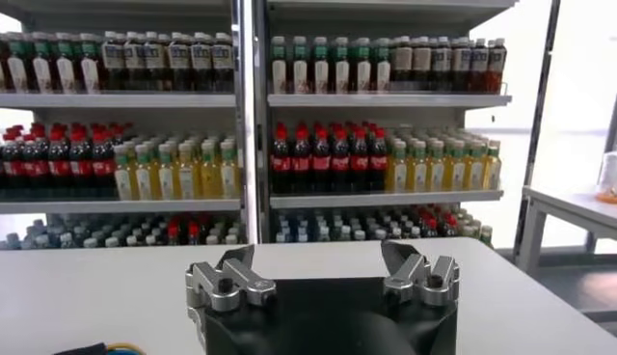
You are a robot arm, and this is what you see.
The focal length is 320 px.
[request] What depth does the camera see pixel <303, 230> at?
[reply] 125.1 centimeters
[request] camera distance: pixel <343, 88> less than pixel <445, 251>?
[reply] no
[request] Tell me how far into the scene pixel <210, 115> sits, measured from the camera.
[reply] 139.8 centimeters
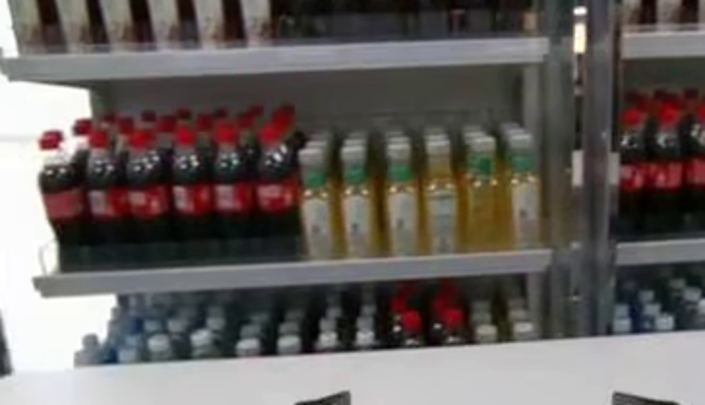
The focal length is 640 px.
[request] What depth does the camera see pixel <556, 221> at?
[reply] 106.0 centimeters
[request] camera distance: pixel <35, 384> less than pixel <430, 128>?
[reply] yes
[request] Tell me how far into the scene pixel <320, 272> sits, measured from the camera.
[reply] 111.5 centimeters
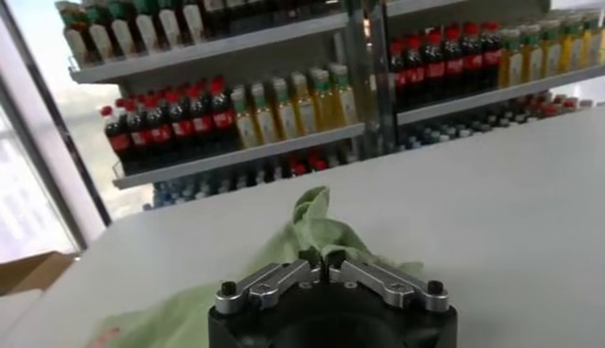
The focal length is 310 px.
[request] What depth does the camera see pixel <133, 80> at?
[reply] 129.0 centimeters
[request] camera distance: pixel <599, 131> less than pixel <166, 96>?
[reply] yes
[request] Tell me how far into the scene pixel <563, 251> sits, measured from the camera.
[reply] 29.4 centimeters
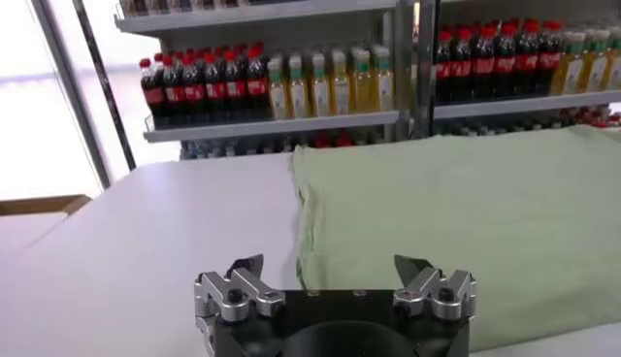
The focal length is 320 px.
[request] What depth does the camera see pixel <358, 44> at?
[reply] 133.1 centimeters
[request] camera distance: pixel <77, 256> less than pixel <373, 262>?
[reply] no
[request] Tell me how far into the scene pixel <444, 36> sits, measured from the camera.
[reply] 101.8 centimeters
